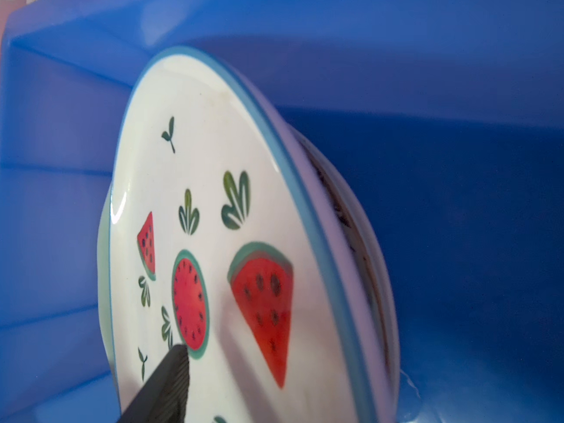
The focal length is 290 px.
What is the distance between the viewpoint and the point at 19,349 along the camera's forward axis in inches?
7.06

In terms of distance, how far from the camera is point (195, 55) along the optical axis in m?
0.085

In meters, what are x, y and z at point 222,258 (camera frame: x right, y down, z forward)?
(-0.020, 0.014, 0.096)

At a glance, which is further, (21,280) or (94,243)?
(94,243)

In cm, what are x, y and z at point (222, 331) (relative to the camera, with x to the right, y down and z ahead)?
(-2.1, 3.8, 10.1)

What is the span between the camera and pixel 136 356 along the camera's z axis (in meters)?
0.173

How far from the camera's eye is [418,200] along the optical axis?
0.396 ft

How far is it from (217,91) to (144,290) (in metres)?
0.125

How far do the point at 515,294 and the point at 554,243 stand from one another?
19 millimetres

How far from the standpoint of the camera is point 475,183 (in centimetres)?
11.0

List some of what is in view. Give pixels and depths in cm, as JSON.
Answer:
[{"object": "white watermelon plate", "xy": [226, 212], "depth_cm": 9.1}, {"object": "blue plastic bin", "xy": [520, 258], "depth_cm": 10.5}]

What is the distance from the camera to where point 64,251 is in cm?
18.6

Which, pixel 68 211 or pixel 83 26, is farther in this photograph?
pixel 68 211

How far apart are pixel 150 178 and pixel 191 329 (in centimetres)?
7.2

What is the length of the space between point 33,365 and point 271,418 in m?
0.199

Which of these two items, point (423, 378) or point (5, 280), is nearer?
point (423, 378)

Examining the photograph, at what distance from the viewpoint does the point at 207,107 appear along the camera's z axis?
0.289 ft

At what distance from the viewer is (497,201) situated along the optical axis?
10.7 centimetres
